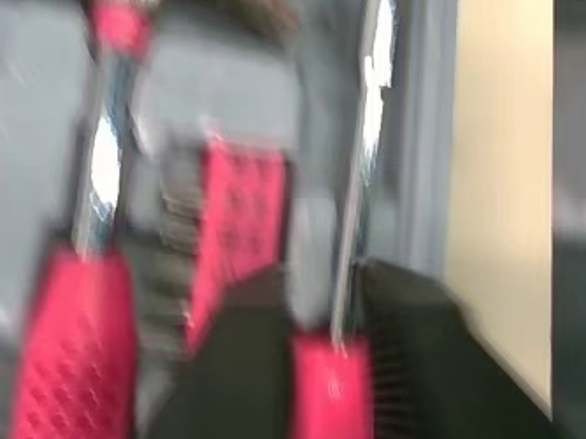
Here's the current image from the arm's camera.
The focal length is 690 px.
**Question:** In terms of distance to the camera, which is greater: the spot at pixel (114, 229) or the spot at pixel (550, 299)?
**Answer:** spot at pixel (550, 299)

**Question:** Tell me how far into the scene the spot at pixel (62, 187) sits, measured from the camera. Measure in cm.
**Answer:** 13.9

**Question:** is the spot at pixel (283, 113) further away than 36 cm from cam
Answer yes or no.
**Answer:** No.

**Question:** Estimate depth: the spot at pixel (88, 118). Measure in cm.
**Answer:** 14.3

